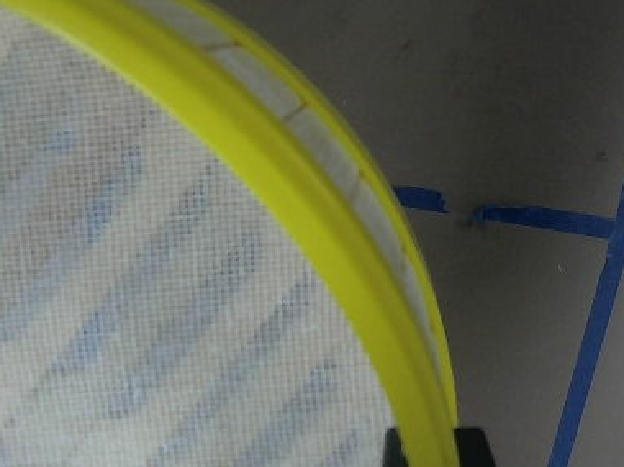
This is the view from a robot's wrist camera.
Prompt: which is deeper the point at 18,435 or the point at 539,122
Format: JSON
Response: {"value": "point at 539,122"}

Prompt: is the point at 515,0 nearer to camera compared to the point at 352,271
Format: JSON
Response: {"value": false}

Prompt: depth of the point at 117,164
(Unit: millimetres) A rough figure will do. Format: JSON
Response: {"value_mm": 141}

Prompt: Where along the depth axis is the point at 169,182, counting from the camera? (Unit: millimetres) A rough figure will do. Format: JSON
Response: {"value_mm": 141}

